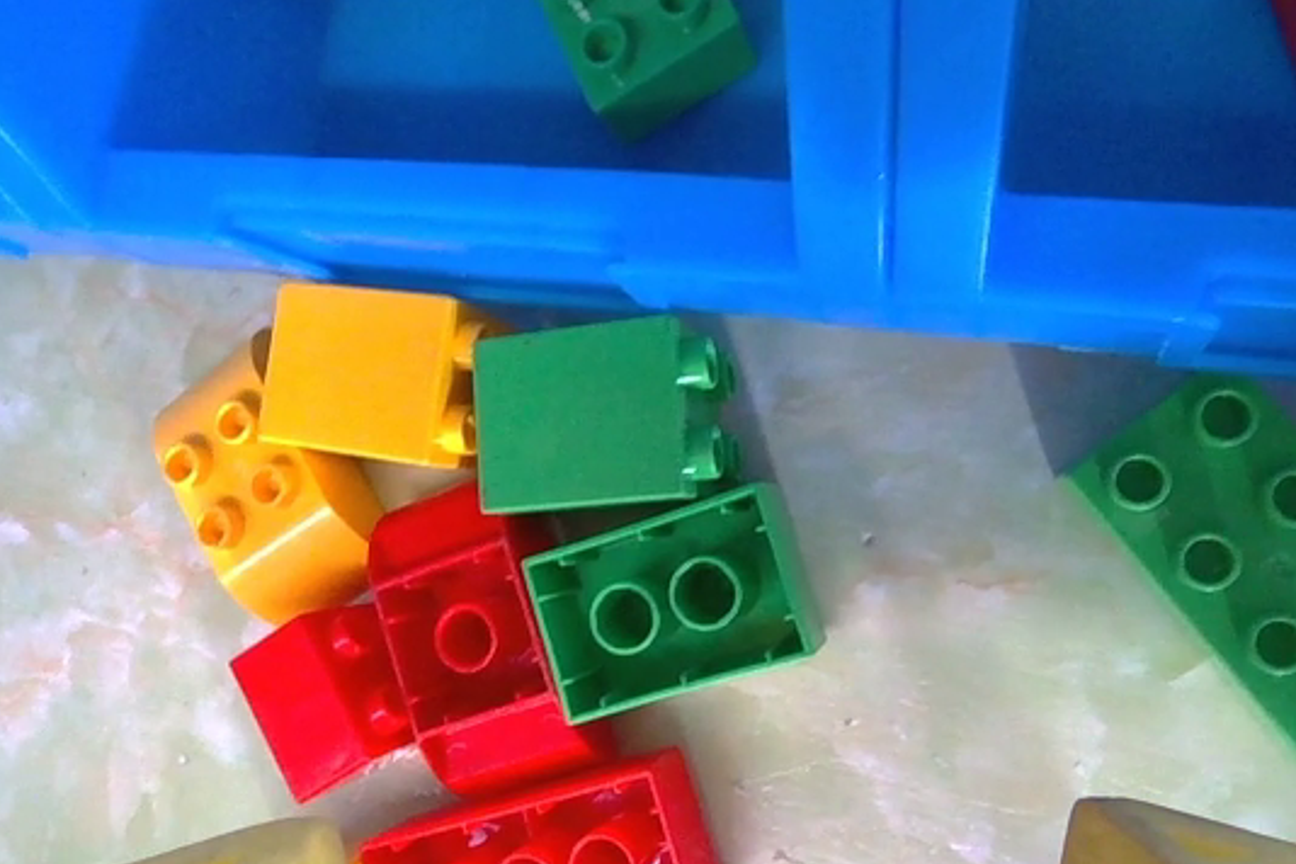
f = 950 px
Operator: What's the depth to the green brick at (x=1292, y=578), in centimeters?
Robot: 14.6
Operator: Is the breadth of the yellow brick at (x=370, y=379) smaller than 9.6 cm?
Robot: Yes.
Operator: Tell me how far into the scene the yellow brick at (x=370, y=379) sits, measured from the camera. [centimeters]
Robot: 17.8
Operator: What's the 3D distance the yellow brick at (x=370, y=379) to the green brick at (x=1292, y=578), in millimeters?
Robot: 161
